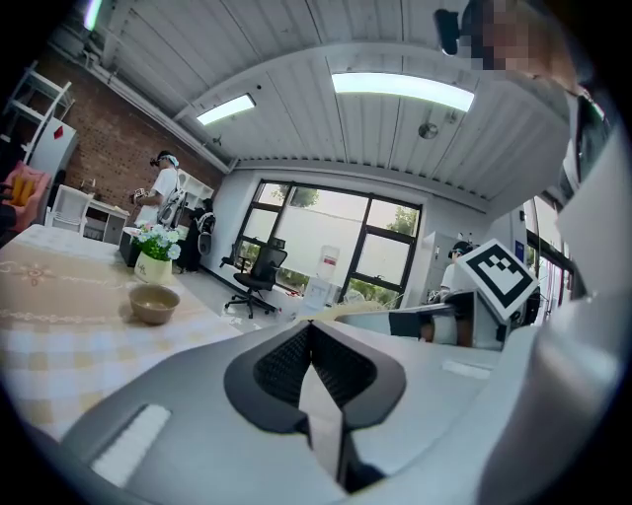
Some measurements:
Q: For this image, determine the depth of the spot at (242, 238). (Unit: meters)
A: 3.277 m
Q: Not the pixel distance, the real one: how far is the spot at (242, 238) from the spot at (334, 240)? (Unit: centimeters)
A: 210.1 cm
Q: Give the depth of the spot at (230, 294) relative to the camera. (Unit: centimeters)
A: 243.6 cm
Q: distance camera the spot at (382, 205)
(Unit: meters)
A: 2.530 m
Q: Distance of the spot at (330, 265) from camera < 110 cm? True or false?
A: false
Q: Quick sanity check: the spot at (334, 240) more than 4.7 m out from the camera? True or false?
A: false
